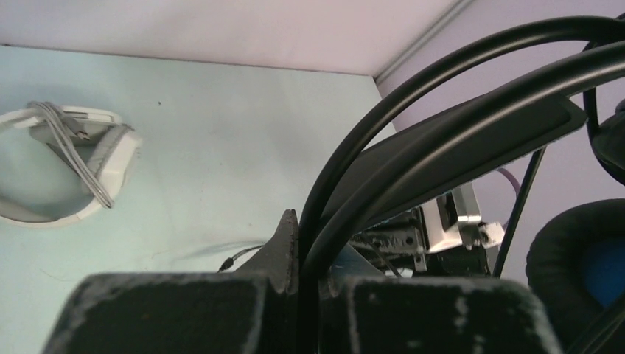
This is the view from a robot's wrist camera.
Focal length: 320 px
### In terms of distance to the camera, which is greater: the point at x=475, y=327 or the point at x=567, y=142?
point at x=567, y=142

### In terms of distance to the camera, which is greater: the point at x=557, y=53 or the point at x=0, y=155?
point at x=557, y=53

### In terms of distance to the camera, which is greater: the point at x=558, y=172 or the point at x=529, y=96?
point at x=558, y=172

